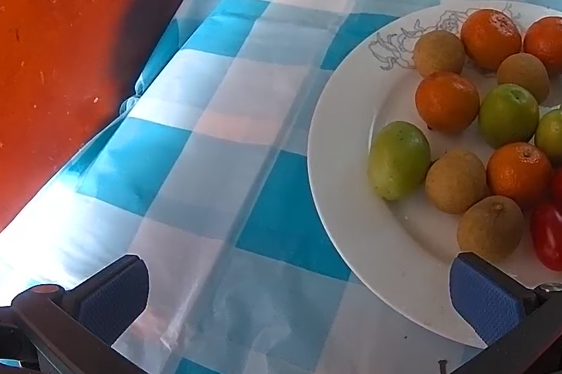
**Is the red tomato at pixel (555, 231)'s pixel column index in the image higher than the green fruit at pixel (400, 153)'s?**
yes

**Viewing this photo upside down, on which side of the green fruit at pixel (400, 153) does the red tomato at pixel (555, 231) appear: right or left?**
left

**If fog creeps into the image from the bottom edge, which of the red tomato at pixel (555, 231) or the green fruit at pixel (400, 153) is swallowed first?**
the red tomato

